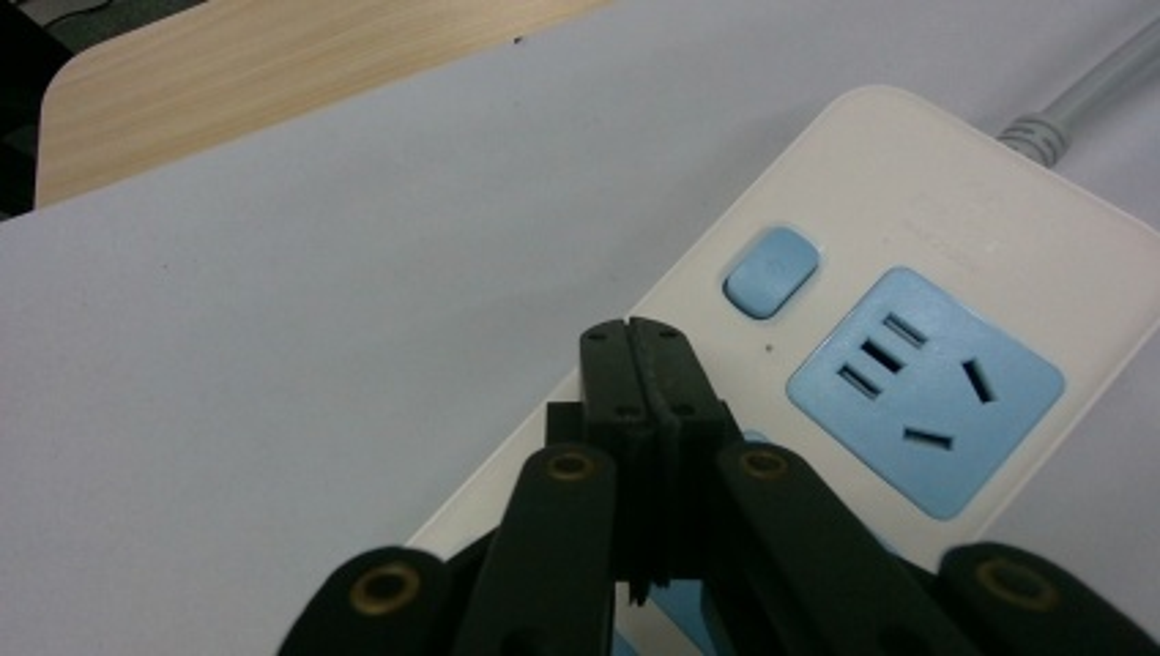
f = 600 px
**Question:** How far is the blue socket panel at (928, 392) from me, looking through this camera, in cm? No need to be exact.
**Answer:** 10 centimeters

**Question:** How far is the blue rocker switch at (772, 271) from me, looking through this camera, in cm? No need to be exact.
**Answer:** 11 centimeters

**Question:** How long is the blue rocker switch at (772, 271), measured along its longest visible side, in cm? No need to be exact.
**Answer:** 2 centimeters

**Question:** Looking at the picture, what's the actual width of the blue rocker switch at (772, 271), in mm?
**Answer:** 12 millimeters

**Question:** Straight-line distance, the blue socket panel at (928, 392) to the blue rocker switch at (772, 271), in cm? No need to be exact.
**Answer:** 3 centimeters

